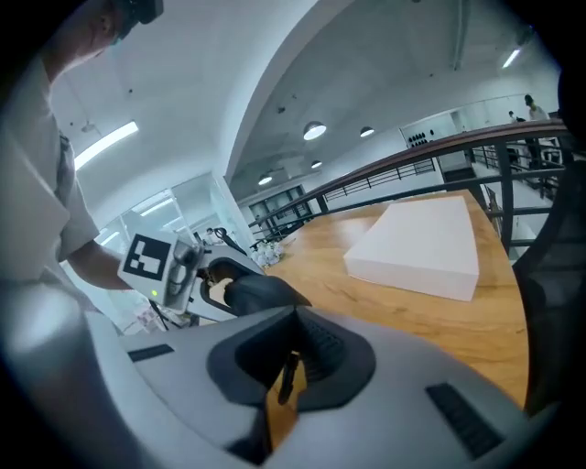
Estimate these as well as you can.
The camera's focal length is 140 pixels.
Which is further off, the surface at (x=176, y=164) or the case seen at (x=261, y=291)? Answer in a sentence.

The surface at (x=176, y=164) is the farther one.

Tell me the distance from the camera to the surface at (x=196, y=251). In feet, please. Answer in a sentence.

I'd estimate 0.6 ft.

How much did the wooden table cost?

I can't tell the table's price from the photo.

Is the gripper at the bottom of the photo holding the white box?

No, the white box is resting on the table, away from the gripper's jaws.

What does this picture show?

A fisheye view from a gripper shows a white box on a wooden table beside a railing, with a person and another gripper-like device with a black and white marker on the left, in a bright indoor space with ceiling lights.

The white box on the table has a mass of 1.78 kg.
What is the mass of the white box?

The white box has a mass of 1.78 kg.

